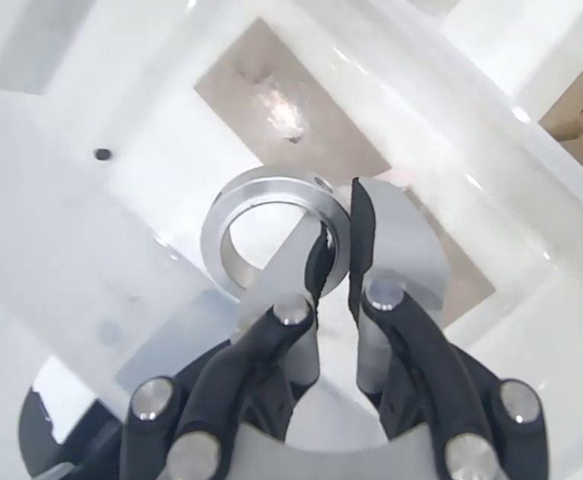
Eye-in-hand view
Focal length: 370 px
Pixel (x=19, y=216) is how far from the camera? 20.9 centimeters
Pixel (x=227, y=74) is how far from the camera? 22.0 centimeters
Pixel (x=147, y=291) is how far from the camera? 22.8 centimeters
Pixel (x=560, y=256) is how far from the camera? 19.4 centimeters
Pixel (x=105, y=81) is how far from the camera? 24.2 centimeters
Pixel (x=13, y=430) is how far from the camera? 117.3 centimeters
